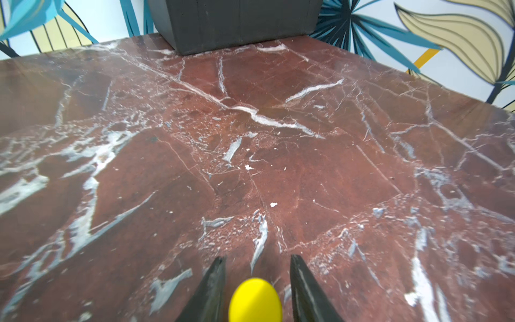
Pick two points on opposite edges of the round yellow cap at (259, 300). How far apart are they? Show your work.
Actual span ≈ 2.4 cm
Opposite edges: (231, 300), (280, 300)
Apparent span = 280 − 231 = 49 px
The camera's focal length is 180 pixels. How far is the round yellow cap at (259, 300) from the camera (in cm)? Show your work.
Distance from the camera = focal length × actual span / apparent span = 180 × 2.4 / 49 = 8.8 cm
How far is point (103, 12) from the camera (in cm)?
32.7
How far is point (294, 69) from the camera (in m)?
0.308
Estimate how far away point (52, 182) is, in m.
0.143
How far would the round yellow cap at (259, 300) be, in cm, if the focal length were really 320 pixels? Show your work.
Distance from the camera = focal length × actual span / apparent span = 320 × 2.4 / 49 = 15.7 cm
